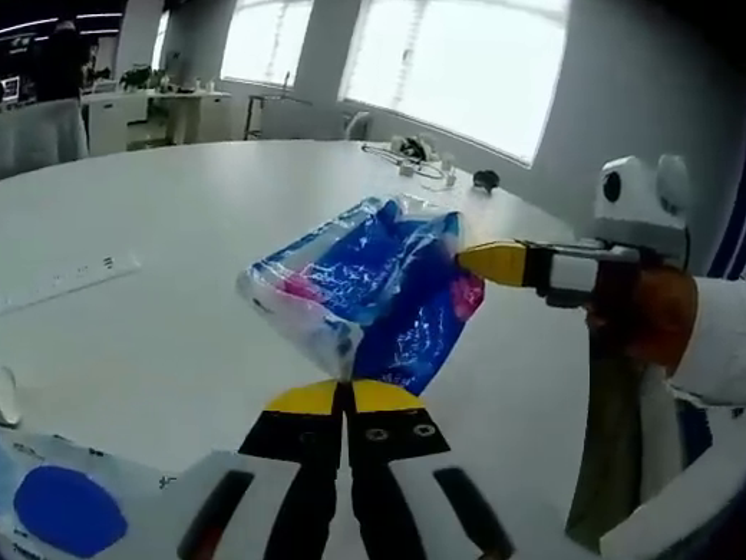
Operator: Relative to the blue plastic bag at (370,293), tell me if the white power strip at (102,267) is right or left in the image.
Options: left | right
Robot: left
Operator: Does the blue plastic bag at (370,293) come in wider than 60 mm?
Options: No | Yes
Robot: Yes
Operator: Okay, so there's the white power strip at (102,267). Is the blue plastic bag at (370,293) closer to the camera than that, or farther?
Options: closer | farther
Robot: closer
